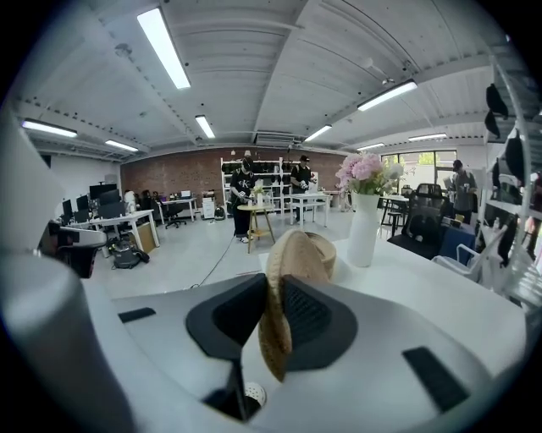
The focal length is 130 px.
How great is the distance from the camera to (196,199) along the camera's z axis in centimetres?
428.4

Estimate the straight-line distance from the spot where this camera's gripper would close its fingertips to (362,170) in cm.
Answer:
30.2

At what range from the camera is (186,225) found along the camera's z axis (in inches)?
135.95

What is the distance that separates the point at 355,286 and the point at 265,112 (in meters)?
3.599

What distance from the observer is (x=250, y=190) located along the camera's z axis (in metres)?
2.214

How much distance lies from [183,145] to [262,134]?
2969mm

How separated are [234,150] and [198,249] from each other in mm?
3712

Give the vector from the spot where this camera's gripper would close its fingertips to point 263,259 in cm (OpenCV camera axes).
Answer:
(-3.4, 11.9, 34.5)

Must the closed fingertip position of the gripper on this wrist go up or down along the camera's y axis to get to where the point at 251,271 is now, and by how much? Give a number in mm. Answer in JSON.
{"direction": "down", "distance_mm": 683}

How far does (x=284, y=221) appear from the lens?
11.570 feet

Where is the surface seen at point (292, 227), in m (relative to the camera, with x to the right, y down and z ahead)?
(0.436, 0.355, 3.095)

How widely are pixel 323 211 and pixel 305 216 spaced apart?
120.3 centimetres

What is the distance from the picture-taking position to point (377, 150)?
401.4 centimetres

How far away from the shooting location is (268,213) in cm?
457.7

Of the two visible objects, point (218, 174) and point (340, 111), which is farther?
point (218, 174)

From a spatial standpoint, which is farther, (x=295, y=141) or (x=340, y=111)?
(x=295, y=141)

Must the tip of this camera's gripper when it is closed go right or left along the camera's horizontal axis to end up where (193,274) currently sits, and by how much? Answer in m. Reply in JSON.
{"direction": "left", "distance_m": 1.033}

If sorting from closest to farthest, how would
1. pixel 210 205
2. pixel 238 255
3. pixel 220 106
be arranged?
pixel 238 255 → pixel 220 106 → pixel 210 205

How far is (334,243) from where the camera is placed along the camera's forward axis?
54.5cm

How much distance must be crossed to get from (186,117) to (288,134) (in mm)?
2986

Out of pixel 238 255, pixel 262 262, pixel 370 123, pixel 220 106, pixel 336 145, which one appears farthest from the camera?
pixel 336 145

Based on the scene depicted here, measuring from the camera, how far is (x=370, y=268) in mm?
339

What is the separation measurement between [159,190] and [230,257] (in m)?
4.529

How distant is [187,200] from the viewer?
3790mm

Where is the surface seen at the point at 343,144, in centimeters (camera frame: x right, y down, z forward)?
(272.5, -273.0, 436.1)

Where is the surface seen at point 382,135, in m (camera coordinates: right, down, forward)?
(3.355, -2.407, 2.902)

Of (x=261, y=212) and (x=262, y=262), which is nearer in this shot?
(x=262, y=262)
